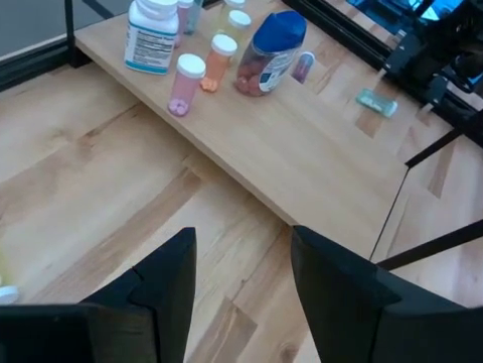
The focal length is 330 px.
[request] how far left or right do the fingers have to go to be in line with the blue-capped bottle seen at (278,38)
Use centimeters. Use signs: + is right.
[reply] 5.7
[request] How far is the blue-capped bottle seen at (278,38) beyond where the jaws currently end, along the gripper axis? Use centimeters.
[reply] 27.5
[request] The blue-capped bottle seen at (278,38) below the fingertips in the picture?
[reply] no
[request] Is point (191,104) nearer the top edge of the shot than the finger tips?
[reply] yes
